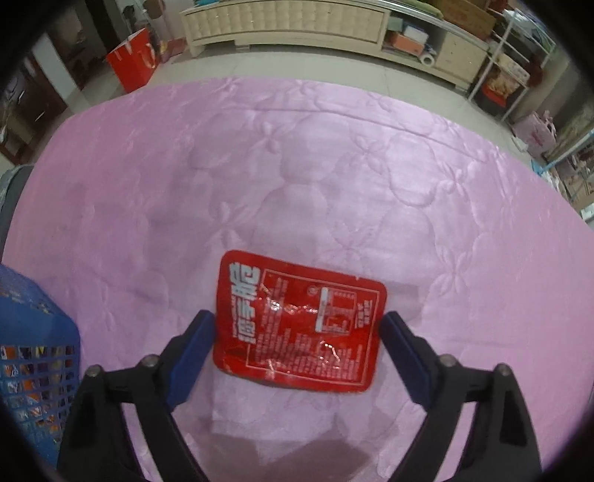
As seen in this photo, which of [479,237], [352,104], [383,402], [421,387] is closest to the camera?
[421,387]

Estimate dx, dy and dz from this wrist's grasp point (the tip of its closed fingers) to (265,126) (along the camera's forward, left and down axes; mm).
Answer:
(2, 22, -118)

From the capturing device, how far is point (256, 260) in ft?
0.32

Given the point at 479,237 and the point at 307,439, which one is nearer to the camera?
the point at 307,439

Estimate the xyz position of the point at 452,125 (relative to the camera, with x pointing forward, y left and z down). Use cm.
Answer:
(13.9, -13.4, -10.9)

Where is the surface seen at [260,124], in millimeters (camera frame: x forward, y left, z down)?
(132, 25, -84)

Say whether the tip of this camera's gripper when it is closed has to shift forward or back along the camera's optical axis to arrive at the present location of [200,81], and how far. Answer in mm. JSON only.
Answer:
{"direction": "forward", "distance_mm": 26}

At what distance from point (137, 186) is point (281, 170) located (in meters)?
0.10

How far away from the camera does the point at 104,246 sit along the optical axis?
10.7cm

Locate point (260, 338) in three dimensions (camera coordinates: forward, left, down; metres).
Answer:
(0.090, 0.016, 0.036)

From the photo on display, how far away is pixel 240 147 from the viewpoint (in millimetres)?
126

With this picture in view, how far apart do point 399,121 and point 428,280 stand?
11.6 cm

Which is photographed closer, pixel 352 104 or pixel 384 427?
pixel 384 427

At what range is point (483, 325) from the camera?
9.4 centimetres

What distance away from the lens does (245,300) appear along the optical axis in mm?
93

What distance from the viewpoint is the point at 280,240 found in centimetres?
10.9

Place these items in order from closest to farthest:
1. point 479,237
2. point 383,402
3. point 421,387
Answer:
point 421,387 < point 383,402 < point 479,237

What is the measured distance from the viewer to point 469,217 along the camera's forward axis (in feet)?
0.37

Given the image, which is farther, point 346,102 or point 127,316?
point 346,102

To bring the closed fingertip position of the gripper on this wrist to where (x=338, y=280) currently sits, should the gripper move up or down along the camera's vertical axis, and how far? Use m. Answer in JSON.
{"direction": "up", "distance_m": 0.024}

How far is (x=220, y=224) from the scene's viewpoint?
11.1 cm

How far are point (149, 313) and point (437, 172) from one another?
0.625 feet

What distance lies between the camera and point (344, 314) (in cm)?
9.4

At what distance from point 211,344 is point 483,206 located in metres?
0.18

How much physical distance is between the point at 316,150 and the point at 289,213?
4.5 cm

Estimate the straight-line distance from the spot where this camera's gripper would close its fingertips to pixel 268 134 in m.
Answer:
0.11

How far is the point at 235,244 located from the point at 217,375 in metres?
0.06
